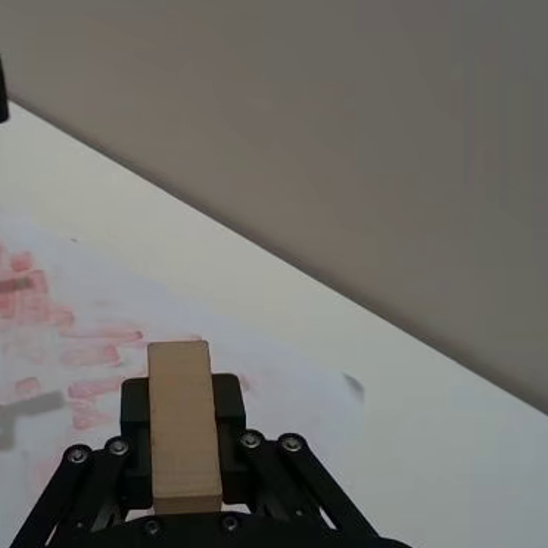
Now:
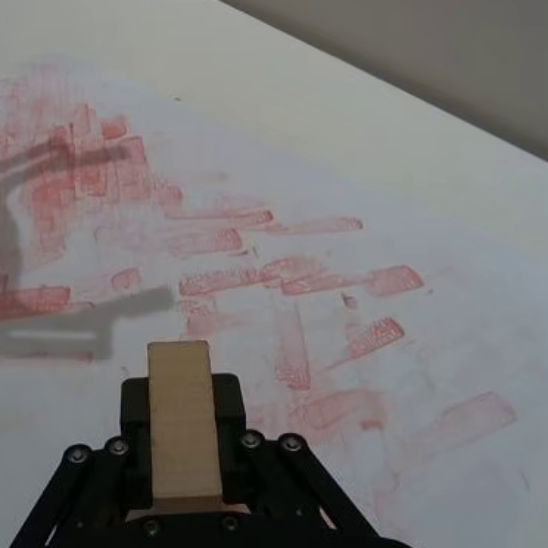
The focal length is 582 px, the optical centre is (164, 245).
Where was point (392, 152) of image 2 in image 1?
[234, 286]
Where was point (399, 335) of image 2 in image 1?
hidden
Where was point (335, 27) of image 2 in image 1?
[196, 188]
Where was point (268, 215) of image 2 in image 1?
[139, 335]
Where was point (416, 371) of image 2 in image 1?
hidden
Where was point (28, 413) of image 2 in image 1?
out of view
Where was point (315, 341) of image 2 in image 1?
hidden
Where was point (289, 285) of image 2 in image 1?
hidden
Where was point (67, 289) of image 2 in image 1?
out of view
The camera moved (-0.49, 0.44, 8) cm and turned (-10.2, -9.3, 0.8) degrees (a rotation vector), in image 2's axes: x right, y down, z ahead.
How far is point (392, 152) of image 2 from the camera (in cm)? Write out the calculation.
Same point in image 1: (234, 286)
Lens distortion: small
Without the rotation = (234, 286) rotated by (10.2, 9.3, -0.8) degrees = (333, 180)
Parallax in x = 333 - 392 = -59 px
Pixels from centre = 333 - 164 = 169 px
Depth = (focal length * move right - pixels from centre * move ahead) / parallax = (582 * (-0.49) - 169 * 8) / (-59) = (-285.18 - 1352) / (-59) = -1637.18 / (-59) = 27.7 cm
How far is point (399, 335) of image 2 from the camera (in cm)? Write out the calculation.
Same point in image 1: hidden, so can't triangulate
Estimated depth ≈ 21.8 cm
